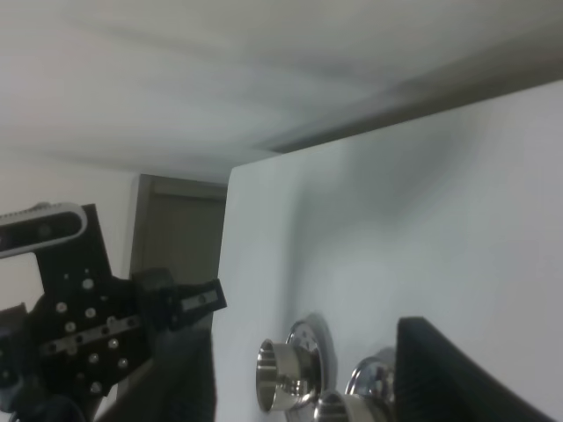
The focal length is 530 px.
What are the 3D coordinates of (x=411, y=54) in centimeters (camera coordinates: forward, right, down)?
(30.4, 7.2, -8.9)

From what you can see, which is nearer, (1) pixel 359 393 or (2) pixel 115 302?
(2) pixel 115 302

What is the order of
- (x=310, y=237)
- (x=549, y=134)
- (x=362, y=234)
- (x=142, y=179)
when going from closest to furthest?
(x=549, y=134) < (x=362, y=234) < (x=310, y=237) < (x=142, y=179)

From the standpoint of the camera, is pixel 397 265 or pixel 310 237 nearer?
pixel 397 265

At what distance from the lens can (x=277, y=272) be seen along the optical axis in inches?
23.17

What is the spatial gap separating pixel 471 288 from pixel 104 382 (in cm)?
18.6

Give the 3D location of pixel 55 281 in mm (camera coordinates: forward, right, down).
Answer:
(247, -104, 32)

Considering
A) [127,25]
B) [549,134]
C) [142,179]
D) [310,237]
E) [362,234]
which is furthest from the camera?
[142,179]

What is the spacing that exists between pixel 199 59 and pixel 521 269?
0.775 feet

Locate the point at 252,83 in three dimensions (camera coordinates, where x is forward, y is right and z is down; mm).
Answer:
(392, -23, -95)

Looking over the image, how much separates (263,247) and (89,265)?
405mm

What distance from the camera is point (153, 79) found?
16.35 inches

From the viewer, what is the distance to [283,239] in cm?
58.0

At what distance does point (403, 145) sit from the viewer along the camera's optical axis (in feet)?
1.184

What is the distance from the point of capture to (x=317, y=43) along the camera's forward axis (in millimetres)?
305

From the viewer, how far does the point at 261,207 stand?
678mm

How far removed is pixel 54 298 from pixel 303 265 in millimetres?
293

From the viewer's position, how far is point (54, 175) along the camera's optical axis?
3.259 ft

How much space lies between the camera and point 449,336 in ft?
0.954

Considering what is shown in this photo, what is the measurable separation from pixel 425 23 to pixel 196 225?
34.05 inches

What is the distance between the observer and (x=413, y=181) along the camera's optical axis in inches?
13.50

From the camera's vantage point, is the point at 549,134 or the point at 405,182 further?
the point at 405,182

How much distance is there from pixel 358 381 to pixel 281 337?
0.754ft
